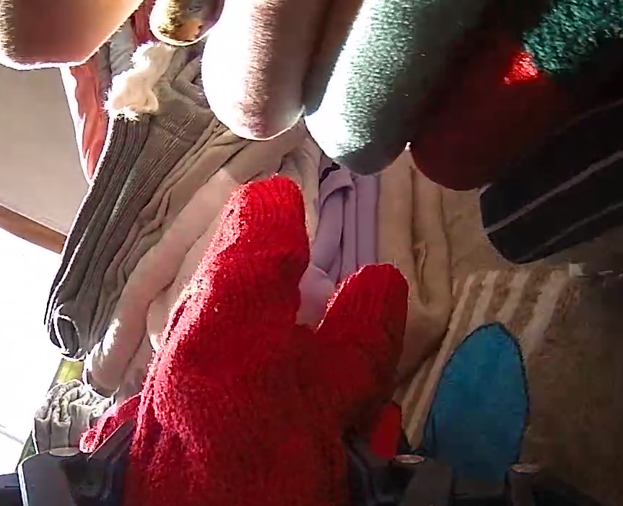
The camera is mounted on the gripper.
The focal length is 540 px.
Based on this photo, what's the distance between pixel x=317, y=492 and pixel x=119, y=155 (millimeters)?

About 233 mm apart.

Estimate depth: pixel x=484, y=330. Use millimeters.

It's about 207 mm away.

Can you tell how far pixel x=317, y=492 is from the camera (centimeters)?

The depth is 9.0 cm.

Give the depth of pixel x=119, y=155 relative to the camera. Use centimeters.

27.5 cm, roughly.

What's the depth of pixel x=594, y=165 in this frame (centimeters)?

It's 9.5 cm away.

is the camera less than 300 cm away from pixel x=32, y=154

Yes.

